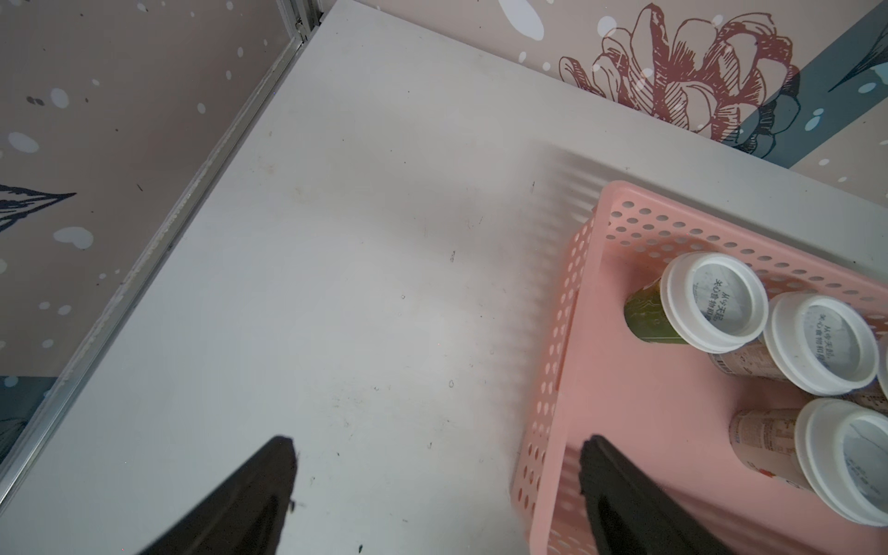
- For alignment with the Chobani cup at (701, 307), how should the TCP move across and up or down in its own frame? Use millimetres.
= right: 197, down: 40
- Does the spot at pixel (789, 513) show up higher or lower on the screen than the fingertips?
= lower
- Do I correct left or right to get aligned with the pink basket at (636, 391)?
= right
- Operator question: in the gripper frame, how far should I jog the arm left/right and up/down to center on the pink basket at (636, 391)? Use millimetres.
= right: 179, down: 131
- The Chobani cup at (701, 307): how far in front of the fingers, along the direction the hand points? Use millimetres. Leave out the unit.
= 134
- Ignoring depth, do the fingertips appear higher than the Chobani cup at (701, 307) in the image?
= no
